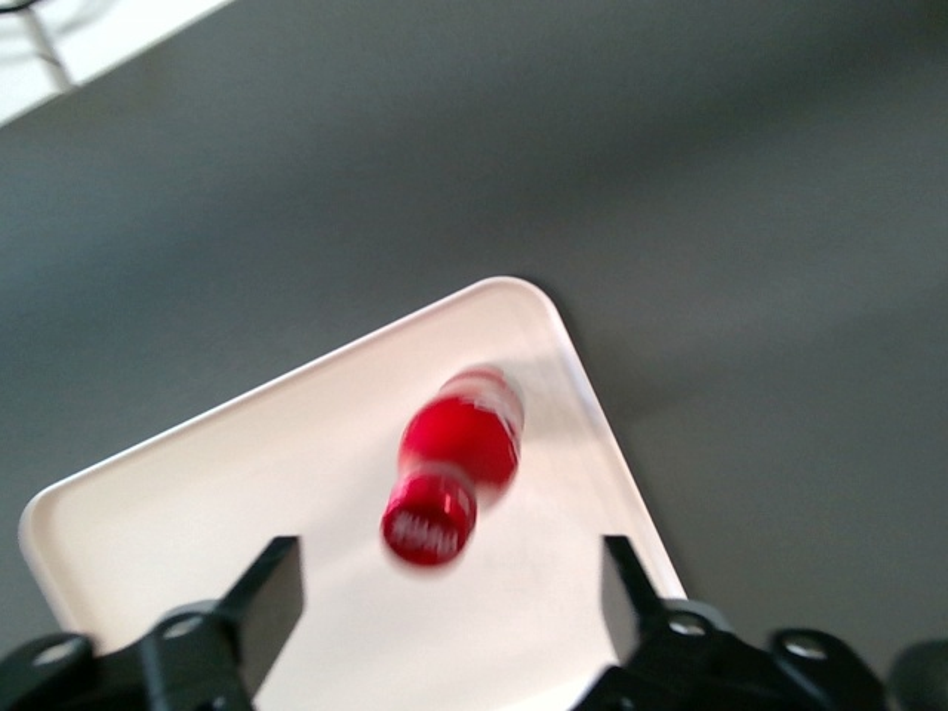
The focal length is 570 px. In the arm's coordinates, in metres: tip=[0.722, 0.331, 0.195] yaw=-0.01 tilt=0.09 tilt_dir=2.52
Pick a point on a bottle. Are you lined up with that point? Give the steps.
Bottle: at (443, 473)
Spot straight below the gripper: (461, 503)
Offset right in the picture: about -0.008 m
Offset up in the picture: about 0.007 m
Picture right, in the arm's axes = (cos(yaw), sin(yaw)) = (cos(-0.01), sin(-0.01)) = (1.000, -0.010)
Picture up, in the arm's axes = (-sin(yaw), cos(yaw)) = (0.010, 1.000)
Move = offset right * picture right + offset up * picture up = -0.008 * (1.000, -0.010) + 0.007 * (0.010, 1.000) = (-0.008, 0.007) m
Target = tip + move = (0.722, 0.331) + (-0.008, 0.007) = (0.714, 0.338) m
Length of the move = sqrt((-0.008)^2 + 0.007^2) = 0.011 m
Lined up (within 0.02 m)? 0.011 < 0.02, so yes
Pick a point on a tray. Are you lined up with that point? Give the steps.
Tray: at (222, 488)
Spot straight below the gripper: (461, 503)
Offset right in the picture: about -0.171 m
Offset up in the picture: about -0.044 m (measured parallel to the ground, though from here the point appears above the landing spot)
Picture right, in the arm's axes = (cos(yaw), sin(yaw)) = (cos(-0.01), sin(-0.01)) = (1.000, -0.010)
Picture up, in the arm's axes = (-sin(yaw), cos(yaw)) = (0.010, 1.000)
Move = offset right * picture right + offset up * picture up = -0.171 * (1.000, -0.010) + (-0.044) * (0.010, 1.000) = (-0.171, -0.042) m
Target = tip + move = (0.722, 0.331) + (-0.171, -0.042) = (0.551, 0.289) m
Length of the move = sqrt((-0.171)^2 + (-0.042)^2) = 0.176 m
Lined up (within 0.02 m)? 0.176 >= 0.02, so no
